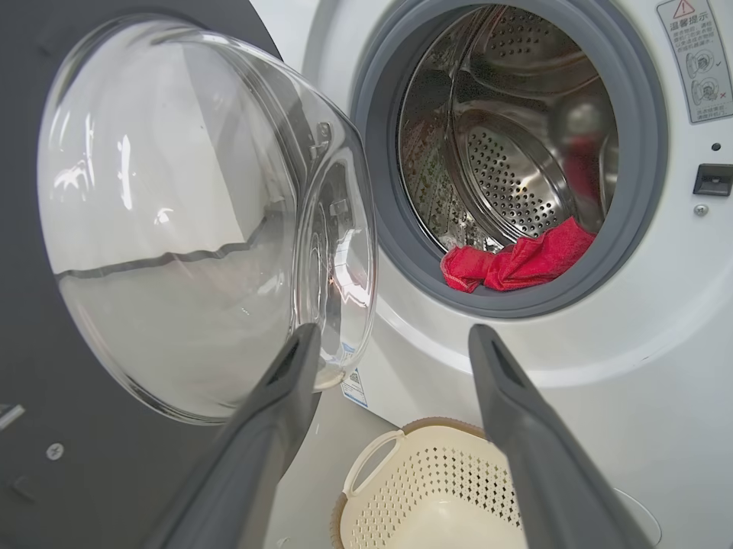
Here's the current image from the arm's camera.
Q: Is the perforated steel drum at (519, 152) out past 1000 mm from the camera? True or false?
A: False.
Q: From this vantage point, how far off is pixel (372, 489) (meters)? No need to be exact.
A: 0.46 m.
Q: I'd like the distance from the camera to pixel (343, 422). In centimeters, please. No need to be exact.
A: 72 cm.
